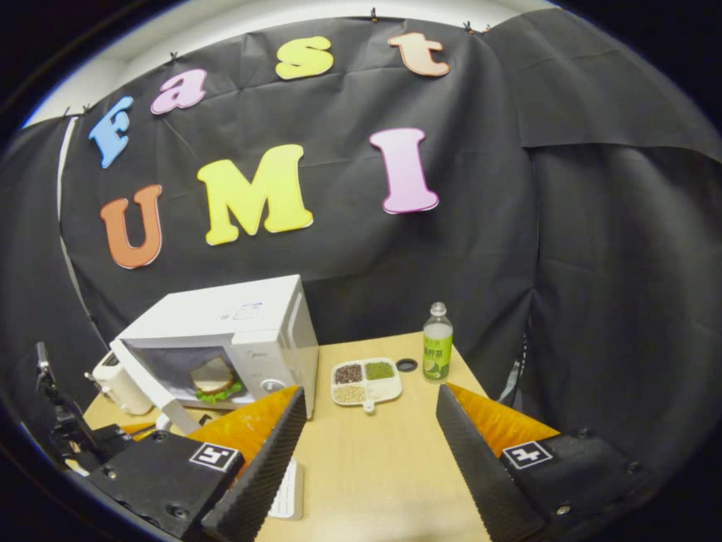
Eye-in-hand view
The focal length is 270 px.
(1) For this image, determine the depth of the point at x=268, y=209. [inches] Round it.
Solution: 30 in
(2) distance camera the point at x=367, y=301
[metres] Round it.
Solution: 0.82 m
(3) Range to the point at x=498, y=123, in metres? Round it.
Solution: 0.65 m
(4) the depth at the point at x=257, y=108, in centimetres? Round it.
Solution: 65 cm
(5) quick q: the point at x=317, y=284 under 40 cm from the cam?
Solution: Nope
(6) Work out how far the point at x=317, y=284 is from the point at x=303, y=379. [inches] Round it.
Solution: 15 in
